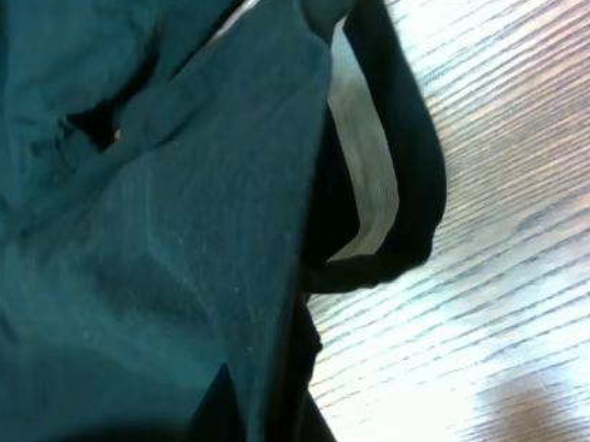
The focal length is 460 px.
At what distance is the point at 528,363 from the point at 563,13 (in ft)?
0.610

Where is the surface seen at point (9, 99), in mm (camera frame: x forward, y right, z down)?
(298, -196, -83)

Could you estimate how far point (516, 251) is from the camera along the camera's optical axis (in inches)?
10.19

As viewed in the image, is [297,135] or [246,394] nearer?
[246,394]

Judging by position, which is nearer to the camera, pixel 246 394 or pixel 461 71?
pixel 246 394

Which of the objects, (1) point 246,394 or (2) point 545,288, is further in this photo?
(2) point 545,288

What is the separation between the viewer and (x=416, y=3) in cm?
23.9

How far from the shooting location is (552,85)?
23.4cm

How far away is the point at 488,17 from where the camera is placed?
0.233 meters

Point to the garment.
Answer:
(94, 245)

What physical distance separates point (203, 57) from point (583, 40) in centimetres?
19.1

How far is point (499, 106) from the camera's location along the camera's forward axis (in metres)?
0.242

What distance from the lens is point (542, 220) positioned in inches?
9.91

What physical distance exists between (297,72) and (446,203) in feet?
0.356

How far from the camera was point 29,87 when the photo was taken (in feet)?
0.955

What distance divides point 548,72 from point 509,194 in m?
0.063

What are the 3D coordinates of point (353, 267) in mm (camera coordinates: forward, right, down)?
(272, 33, 27)

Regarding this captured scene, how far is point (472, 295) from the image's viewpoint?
0.889 ft
